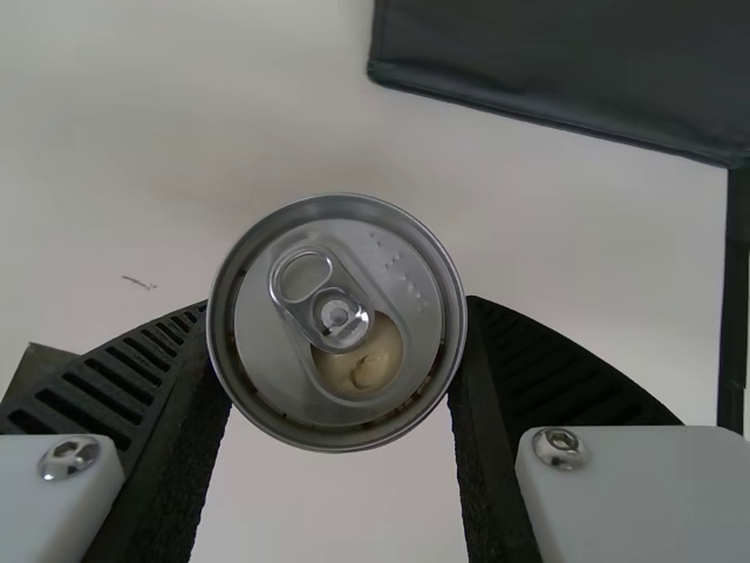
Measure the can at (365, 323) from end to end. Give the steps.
Physical size ≈ 5.4 cm
Edges: (208, 323), (465, 323)
Size in pixels = 465 - 208 = 257 px
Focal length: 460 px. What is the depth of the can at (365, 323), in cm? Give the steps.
Distance = focal length * physical size / size in pixels = 460 * 5.4 / 257 = 9.7 cm
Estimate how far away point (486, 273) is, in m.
0.32
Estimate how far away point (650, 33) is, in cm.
26.5
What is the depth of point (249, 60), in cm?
35.5
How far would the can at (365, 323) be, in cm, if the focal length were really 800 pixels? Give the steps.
Distance = focal length * physical size / size in pixels = 800 * 5.4 / 257 = 16.8 cm
